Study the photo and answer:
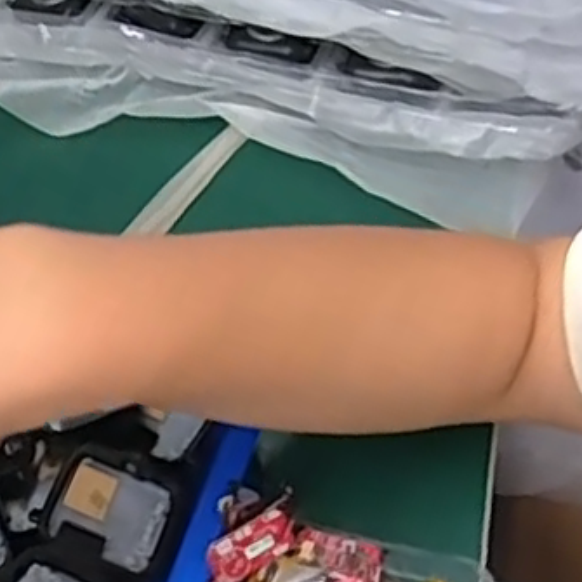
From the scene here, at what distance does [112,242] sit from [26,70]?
0.945 ft

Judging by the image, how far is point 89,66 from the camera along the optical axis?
20.00 inches

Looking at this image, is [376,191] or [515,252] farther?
[376,191]

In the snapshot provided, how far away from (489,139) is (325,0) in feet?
0.330

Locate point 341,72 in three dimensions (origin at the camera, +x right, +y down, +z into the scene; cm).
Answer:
(2.5, -10.7, 47.4)

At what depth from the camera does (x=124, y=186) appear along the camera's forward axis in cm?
49.8

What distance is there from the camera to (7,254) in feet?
0.786

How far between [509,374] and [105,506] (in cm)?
14.5

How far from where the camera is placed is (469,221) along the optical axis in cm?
46.5

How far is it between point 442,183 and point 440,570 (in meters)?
0.193

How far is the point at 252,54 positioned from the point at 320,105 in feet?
0.144

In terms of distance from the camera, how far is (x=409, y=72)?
463mm

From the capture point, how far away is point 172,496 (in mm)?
334

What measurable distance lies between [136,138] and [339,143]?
0.342 feet

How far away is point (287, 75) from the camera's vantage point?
47.6cm

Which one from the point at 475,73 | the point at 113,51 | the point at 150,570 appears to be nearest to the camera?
the point at 150,570

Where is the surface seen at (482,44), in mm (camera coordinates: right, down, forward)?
(86, -112, 443)

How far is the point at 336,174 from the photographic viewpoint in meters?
0.460

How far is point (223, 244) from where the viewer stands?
0.960 feet

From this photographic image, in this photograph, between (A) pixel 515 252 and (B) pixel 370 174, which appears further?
(B) pixel 370 174

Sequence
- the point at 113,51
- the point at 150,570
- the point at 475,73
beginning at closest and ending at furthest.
the point at 150,570 → the point at 475,73 → the point at 113,51

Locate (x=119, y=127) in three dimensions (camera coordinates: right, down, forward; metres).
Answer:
(-0.088, -0.084, 0.496)
